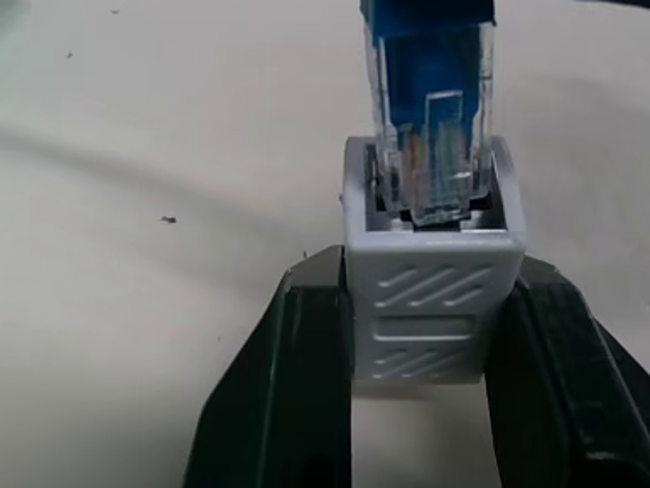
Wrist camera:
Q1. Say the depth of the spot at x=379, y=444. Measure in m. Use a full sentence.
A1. Relative to the camera, the spot at x=379, y=444 sits at a depth of 0.093 metres.

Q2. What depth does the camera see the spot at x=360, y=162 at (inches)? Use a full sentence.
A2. In this image, the depth of the spot at x=360, y=162 is roughly 3.4 inches.

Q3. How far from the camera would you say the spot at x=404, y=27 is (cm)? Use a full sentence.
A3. Measured from the camera, the spot at x=404, y=27 is 6.7 centimetres away.

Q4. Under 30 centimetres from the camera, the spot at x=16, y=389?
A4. yep

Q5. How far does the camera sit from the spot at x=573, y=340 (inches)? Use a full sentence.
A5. The estimated depth of the spot at x=573, y=340 from the camera is 2.8 inches.

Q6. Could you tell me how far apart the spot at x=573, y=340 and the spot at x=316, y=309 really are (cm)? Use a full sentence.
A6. The actual distance between the spot at x=573, y=340 and the spot at x=316, y=309 is close to 2.9 centimetres.

